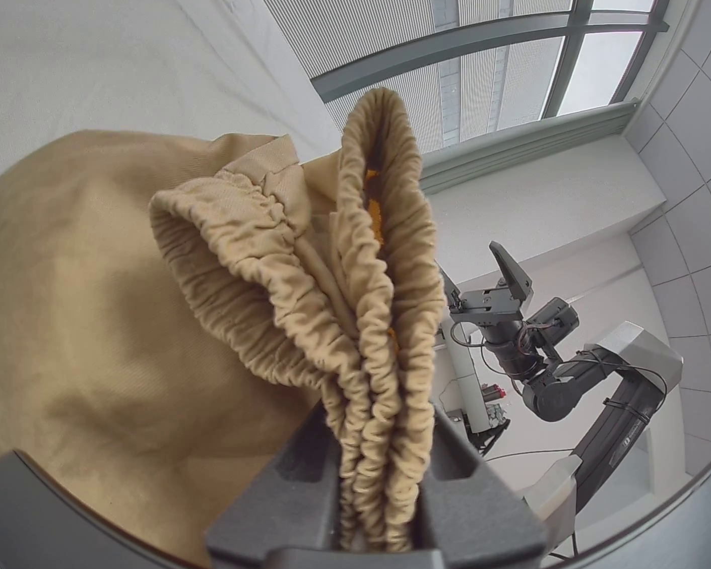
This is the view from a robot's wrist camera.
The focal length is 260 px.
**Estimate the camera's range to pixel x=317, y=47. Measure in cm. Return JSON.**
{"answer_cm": 90.7}

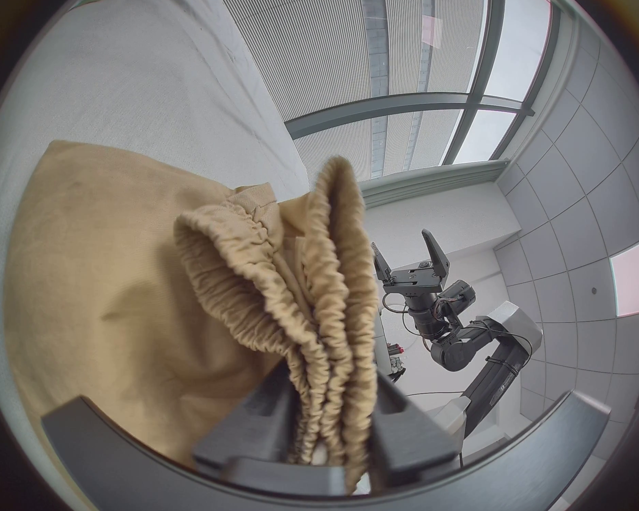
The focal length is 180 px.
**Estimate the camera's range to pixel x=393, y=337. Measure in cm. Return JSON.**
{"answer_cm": 220.7}

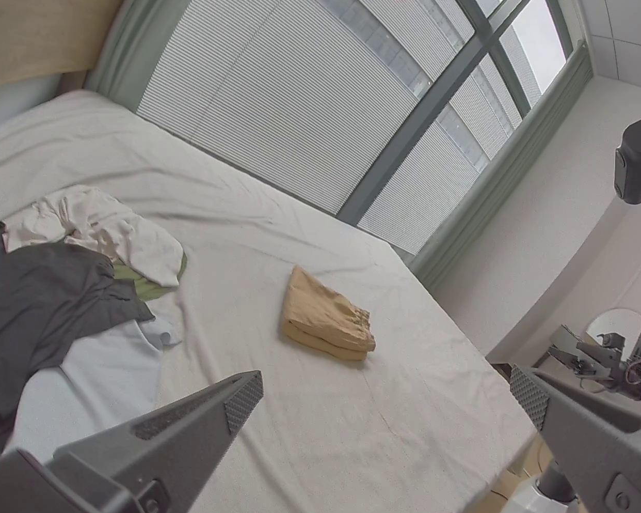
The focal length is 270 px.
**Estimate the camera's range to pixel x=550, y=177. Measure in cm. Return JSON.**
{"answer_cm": 160.8}

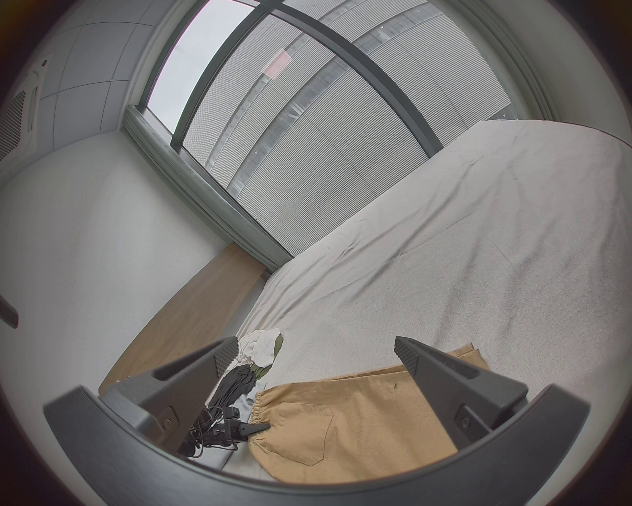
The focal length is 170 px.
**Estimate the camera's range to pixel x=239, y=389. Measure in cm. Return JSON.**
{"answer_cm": 45.7}

